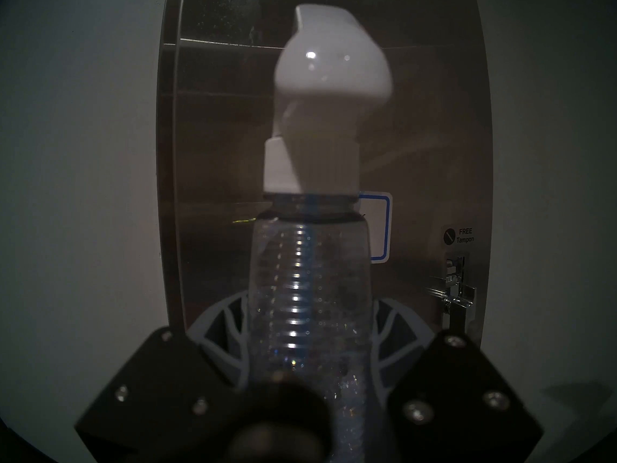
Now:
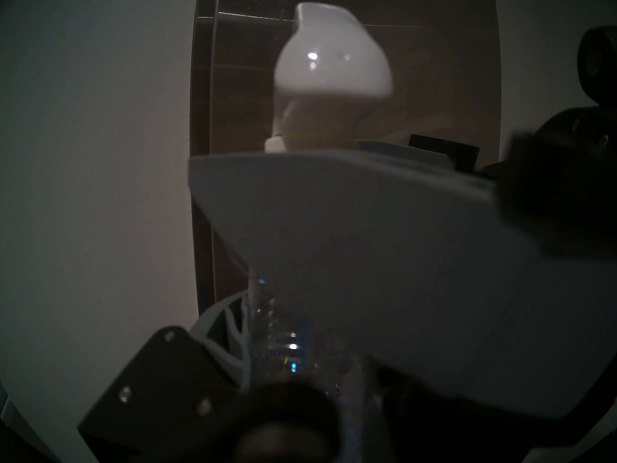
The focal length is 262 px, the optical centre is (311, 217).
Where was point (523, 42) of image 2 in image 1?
[508, 53]
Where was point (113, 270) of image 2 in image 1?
[80, 320]
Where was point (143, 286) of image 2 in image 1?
[113, 337]
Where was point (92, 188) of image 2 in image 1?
[54, 230]
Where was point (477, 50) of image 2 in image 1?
[464, 64]
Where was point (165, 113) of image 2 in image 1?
[130, 145]
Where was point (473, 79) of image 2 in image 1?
[462, 94]
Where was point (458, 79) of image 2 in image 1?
[446, 95]
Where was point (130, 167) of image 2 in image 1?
[93, 206]
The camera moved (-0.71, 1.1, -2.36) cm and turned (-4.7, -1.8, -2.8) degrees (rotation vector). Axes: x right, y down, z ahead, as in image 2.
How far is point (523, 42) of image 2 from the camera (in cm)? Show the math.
In image 1: (508, 53)
Lens distortion: too large to triangulate
Depth by eye: about 34.7 cm
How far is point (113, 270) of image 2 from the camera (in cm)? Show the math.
In image 1: (80, 320)
Lens distortion: too large to triangulate
Depth by eye: about 21.6 cm
